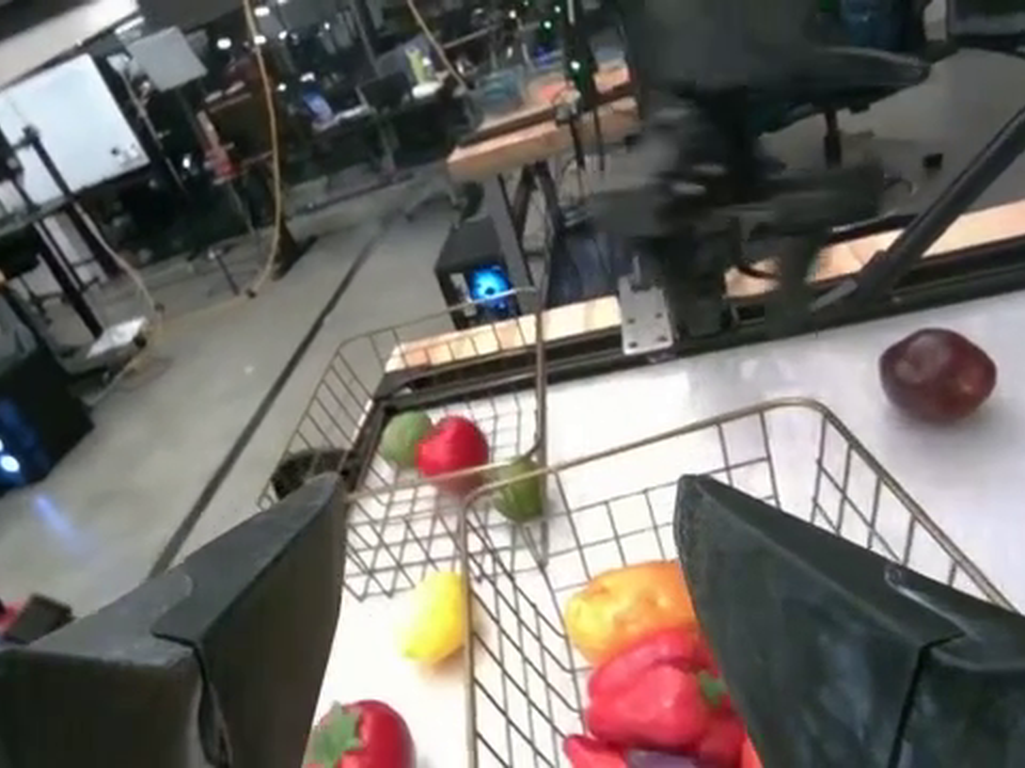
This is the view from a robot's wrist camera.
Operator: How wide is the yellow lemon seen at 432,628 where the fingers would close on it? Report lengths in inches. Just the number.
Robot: 1.6
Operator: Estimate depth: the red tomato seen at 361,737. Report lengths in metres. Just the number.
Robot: 0.377
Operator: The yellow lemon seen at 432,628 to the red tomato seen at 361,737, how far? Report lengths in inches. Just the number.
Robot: 4.0
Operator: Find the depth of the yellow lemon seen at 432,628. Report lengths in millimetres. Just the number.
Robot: 466
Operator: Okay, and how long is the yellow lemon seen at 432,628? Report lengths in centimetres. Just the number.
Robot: 5.9
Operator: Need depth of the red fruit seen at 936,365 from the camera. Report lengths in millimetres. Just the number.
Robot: 484
